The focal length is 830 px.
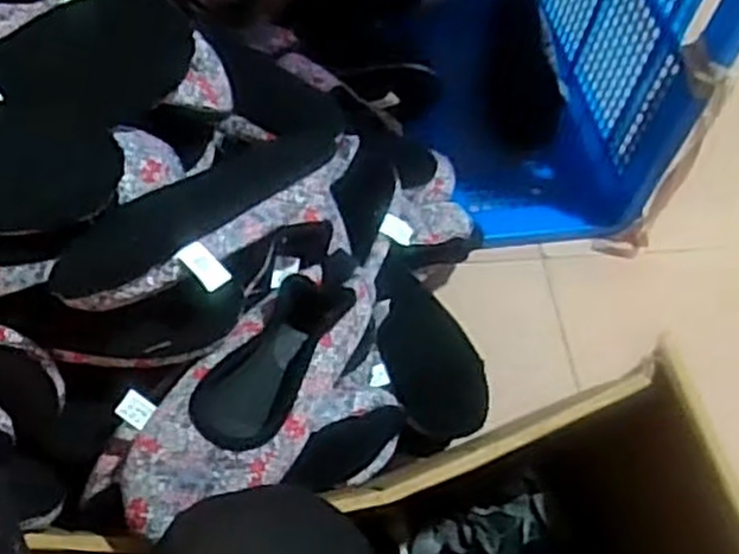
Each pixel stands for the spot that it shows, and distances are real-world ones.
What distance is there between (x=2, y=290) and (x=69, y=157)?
0.126 meters

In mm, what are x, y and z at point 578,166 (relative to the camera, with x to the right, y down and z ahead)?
(280, -147, 1199)

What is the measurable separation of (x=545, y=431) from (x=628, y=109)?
0.596 m

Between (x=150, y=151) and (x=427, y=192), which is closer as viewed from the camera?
(x=150, y=151)

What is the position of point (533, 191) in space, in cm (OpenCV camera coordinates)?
(21.5, -11.1, 116.7)

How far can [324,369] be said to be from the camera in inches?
24.14

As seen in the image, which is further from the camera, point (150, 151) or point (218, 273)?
point (150, 151)

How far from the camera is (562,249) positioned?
43.89 inches

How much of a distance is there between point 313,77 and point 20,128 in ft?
1.210

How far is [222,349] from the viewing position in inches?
23.48

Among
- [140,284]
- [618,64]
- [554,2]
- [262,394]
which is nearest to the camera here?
[140,284]

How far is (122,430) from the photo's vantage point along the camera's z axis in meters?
0.624

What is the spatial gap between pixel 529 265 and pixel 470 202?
0.118 metres

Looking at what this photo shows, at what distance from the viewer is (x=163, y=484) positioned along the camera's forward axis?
0.553 m

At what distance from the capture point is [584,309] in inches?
42.83

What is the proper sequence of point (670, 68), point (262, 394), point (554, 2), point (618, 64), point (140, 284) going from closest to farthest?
point (140, 284)
point (262, 394)
point (670, 68)
point (618, 64)
point (554, 2)

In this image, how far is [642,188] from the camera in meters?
1.082

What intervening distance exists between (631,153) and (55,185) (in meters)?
0.740

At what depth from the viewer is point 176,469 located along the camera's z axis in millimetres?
555

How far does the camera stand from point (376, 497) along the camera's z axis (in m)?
0.619

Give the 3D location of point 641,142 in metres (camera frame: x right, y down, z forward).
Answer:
(0.327, -0.160, 1.086)

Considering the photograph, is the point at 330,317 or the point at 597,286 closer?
the point at 330,317

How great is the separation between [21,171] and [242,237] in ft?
0.625
